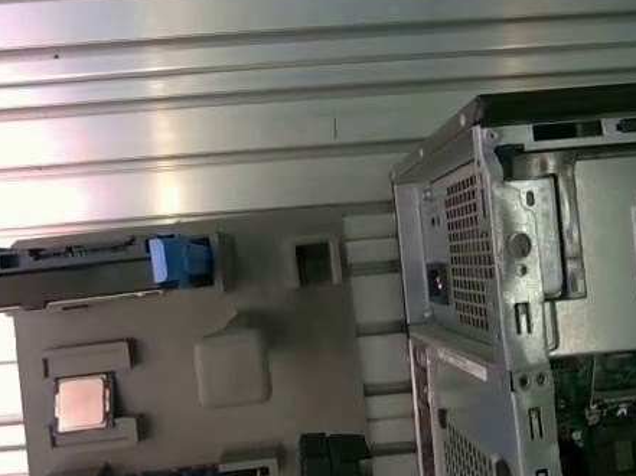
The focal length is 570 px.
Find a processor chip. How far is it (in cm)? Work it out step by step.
Location: (82, 395)
Endpoints: (55, 406), (111, 400)
Size in pixels = √((111 - 55)² + (406 - 400)²) = 56 px
Physical size ≈ 3.5 cm
Distance from the camera = focal length · physical size / size in pixels = 570 · 3.5 / 56 = 35.6 cm
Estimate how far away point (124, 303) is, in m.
0.367
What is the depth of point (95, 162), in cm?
37.9
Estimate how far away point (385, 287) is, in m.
0.379
